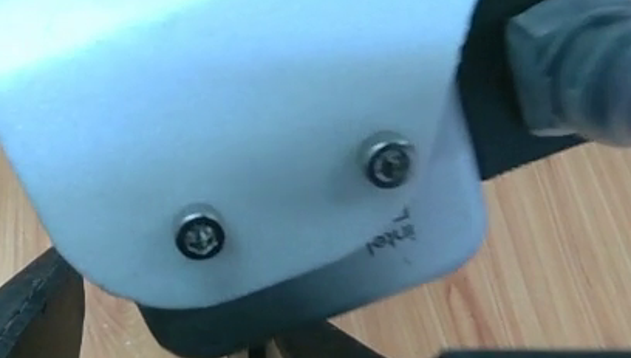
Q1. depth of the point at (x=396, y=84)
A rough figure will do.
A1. Approx. 6 cm.

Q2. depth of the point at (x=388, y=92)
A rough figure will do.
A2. Approx. 6 cm.

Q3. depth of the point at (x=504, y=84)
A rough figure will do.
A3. Approx. 7 cm.

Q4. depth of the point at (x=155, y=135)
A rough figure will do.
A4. Approx. 6 cm.

